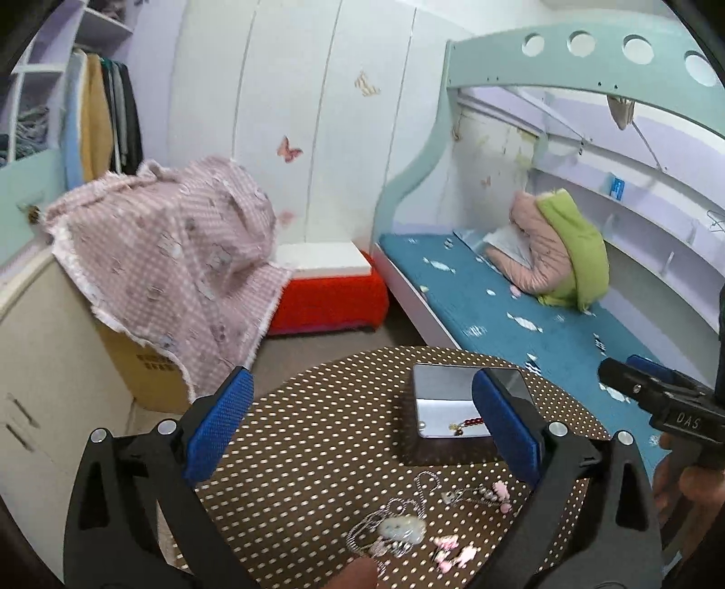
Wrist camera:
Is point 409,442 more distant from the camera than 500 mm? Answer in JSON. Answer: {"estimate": false}
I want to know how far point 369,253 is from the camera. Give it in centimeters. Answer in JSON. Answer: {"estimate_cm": 161.9}
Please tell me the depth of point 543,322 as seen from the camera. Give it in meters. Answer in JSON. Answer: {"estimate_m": 1.028}
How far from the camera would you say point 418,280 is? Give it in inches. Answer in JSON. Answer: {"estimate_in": 46.9}
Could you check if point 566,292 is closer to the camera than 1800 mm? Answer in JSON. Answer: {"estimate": true}
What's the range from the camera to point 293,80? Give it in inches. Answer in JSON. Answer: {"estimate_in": 39.1}
